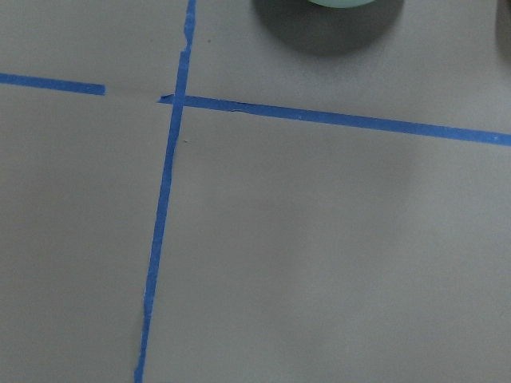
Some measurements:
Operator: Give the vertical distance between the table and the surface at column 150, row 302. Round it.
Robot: ~0 inches.
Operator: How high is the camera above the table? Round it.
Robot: ~13 inches.
